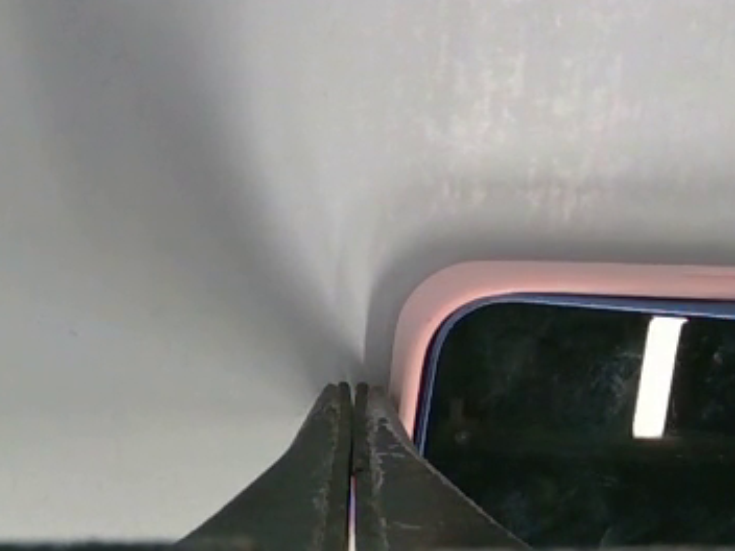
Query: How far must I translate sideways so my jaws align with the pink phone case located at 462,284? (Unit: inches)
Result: right by 0.7 inches
